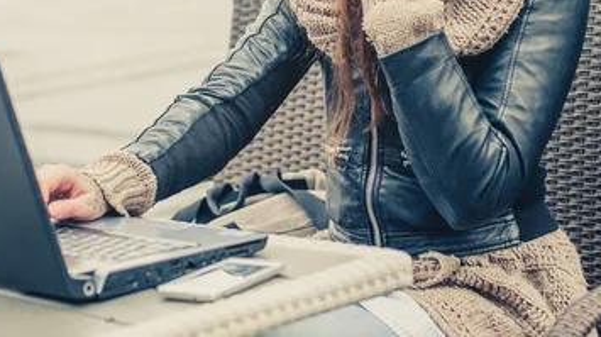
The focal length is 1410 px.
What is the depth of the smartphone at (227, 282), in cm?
151.9
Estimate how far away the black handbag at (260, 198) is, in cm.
249.8
